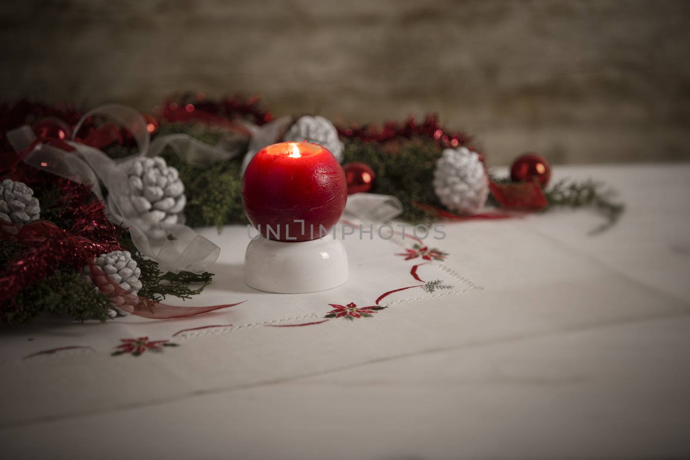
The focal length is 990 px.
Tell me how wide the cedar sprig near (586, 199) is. 5.5 centimeters
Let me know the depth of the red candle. 72.7 centimeters
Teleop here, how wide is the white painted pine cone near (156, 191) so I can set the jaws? 4.5 centimeters
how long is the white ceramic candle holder 7.7 centimeters
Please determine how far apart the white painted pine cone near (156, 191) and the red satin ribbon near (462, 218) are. 29.3 centimeters
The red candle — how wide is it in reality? 7.8 centimeters
